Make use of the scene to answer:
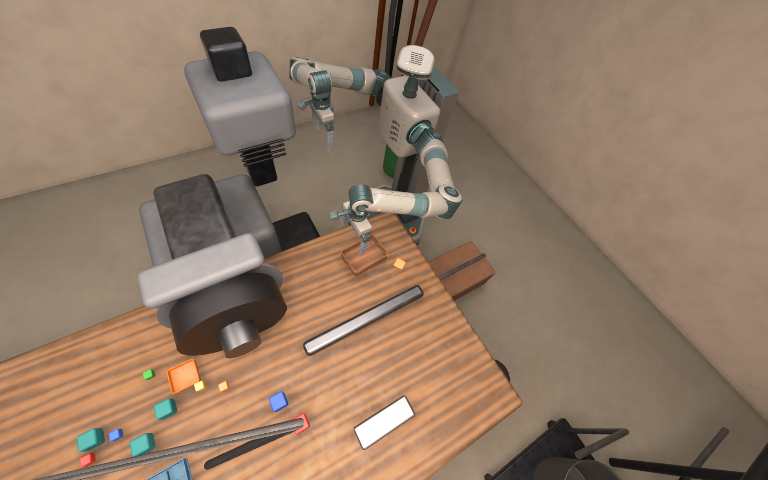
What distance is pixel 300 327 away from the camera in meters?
1.274

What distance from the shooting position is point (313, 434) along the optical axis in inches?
43.10

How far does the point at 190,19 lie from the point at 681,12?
2.957m

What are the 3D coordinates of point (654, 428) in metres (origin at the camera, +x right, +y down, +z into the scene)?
(1.773, 1.236, 2.059)

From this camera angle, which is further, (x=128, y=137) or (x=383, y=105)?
(x=128, y=137)

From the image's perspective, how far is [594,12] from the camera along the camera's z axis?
7.081 feet

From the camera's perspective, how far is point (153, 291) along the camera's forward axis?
2.962 ft

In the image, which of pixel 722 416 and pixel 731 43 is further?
pixel 722 416

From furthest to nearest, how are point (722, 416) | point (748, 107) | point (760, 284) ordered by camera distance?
point (722, 416) → point (760, 284) → point (748, 107)

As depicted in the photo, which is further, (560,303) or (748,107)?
(560,303)

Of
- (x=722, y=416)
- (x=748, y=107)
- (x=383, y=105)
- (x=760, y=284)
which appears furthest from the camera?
(x=722, y=416)

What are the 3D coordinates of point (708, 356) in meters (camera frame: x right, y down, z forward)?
(2.416, 0.867, 2.339)

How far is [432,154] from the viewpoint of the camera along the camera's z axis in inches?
51.72

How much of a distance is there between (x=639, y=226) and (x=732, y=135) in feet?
2.593

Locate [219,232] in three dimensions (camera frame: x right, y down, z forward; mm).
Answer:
(-606, -28, 1157)

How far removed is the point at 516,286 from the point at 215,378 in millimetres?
2125

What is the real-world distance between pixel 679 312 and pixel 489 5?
117.83 inches

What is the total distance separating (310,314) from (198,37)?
208.5 centimetres

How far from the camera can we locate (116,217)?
7.668 ft

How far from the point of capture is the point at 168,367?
3.749ft

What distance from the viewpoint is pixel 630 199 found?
240.3 cm

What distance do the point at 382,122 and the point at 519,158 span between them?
2.049 meters

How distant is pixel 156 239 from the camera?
1441 millimetres
